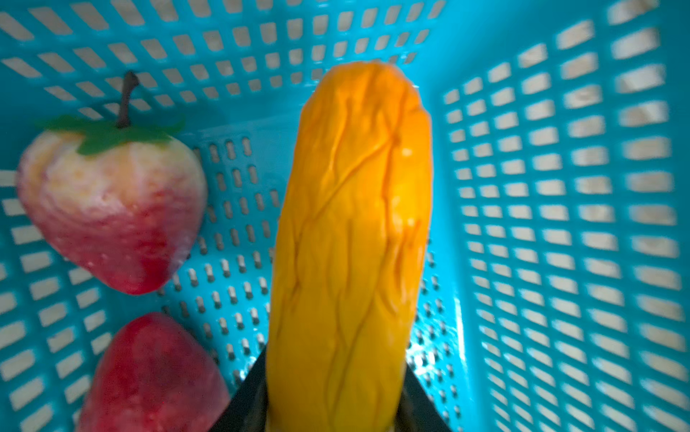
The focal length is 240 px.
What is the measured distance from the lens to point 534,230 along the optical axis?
0.382 feet

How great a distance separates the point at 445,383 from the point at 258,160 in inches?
7.40

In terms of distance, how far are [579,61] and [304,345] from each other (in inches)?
5.20

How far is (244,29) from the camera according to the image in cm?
9.0

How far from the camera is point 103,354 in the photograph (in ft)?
0.342

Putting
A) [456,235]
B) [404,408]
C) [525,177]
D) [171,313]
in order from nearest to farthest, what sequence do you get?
1. [404,408]
2. [525,177]
3. [171,313]
4. [456,235]

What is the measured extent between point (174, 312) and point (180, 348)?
26 mm

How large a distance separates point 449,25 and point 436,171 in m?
0.073

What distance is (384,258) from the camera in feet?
0.178

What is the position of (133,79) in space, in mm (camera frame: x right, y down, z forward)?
(-76, -47, 93)

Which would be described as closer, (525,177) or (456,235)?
(525,177)

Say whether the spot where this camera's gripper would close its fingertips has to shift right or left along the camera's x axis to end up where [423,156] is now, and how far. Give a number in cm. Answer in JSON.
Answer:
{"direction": "right", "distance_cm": 2.3}

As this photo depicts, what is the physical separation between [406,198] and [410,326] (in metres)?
0.029

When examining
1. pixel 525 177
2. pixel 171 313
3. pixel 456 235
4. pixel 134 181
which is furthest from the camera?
pixel 456 235

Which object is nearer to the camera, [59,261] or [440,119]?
[59,261]

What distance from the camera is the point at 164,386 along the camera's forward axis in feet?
0.336

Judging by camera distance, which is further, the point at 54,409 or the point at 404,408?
the point at 54,409

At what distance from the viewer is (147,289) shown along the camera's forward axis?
4.64 inches

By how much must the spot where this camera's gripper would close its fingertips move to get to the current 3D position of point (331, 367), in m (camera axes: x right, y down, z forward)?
(0.001, -0.018, -0.040)

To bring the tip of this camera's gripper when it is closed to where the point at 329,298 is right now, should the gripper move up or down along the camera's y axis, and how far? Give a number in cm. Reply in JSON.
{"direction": "up", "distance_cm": 3.2}

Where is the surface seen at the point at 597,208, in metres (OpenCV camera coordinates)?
(0.104, 0.000, 0.094)

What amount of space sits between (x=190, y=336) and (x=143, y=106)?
10.9cm

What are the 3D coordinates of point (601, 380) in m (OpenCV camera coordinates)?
(0.118, 0.070, 0.106)

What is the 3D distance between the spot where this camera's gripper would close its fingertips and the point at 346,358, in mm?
45

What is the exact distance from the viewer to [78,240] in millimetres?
91

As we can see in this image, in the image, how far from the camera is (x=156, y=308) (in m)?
0.135

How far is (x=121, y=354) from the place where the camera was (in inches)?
4.01
